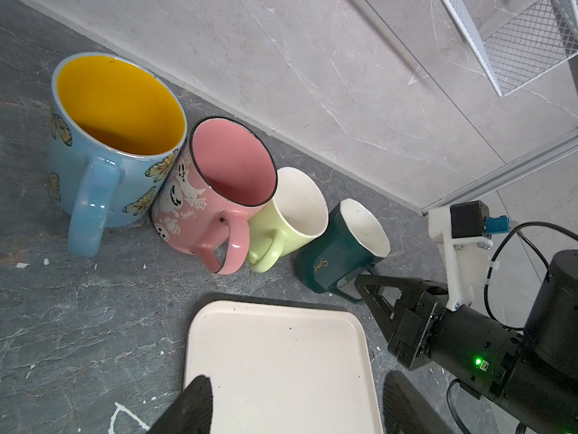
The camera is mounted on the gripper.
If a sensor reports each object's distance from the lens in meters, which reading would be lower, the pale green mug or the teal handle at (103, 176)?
The teal handle
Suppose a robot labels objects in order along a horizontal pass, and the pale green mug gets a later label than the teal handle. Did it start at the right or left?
Left
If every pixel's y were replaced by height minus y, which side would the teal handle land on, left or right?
Left
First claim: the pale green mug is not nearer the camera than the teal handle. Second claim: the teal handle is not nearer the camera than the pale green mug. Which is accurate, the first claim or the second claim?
The first claim
